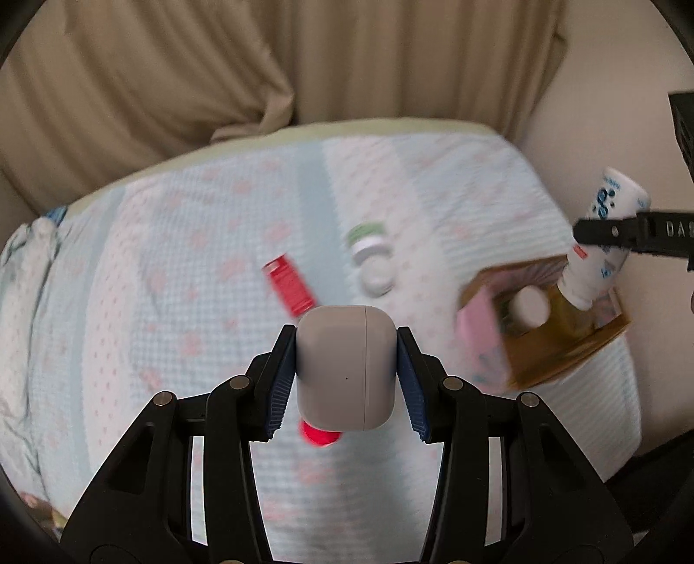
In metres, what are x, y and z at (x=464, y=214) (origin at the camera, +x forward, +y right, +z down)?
(0.477, 0.231, -0.111)

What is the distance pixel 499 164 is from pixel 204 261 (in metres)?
0.710

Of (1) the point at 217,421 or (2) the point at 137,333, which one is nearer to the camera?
(1) the point at 217,421

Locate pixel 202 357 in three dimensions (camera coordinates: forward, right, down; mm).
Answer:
(345, -217, 131)

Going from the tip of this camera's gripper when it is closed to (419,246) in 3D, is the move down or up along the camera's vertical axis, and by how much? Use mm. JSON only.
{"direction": "up", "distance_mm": 77}

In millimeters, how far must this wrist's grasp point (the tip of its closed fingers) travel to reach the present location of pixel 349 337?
32

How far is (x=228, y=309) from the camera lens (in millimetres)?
388

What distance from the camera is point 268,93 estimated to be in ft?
1.800

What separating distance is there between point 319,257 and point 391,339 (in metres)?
0.344

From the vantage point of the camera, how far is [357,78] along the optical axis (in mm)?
600

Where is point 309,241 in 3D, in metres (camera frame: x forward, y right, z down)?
(0.455, -0.063, -0.051)

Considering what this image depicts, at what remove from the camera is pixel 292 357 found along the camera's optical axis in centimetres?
10.3

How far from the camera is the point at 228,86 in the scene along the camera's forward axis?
49.3cm

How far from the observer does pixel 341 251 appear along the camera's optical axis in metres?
0.444

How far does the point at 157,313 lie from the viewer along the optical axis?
14.85 inches

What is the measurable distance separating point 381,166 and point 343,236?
20.3 centimetres

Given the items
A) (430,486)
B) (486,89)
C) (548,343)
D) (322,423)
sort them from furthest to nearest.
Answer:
(486,89), (548,343), (430,486), (322,423)

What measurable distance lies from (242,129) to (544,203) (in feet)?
2.678

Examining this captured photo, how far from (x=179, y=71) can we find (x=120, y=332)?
0.600 meters

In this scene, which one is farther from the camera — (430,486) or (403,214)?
(403,214)

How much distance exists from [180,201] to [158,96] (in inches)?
12.78

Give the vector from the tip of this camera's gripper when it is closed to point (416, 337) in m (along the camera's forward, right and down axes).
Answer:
(0.240, 0.102, 0.062)

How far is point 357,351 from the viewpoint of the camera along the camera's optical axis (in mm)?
99

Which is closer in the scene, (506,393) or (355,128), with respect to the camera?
(506,393)

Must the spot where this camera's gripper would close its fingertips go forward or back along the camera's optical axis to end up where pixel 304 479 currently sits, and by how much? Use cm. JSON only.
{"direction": "forward", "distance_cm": 13.6}

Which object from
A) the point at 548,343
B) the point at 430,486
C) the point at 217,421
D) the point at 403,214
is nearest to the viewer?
the point at 217,421

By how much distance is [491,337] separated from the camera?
302 millimetres
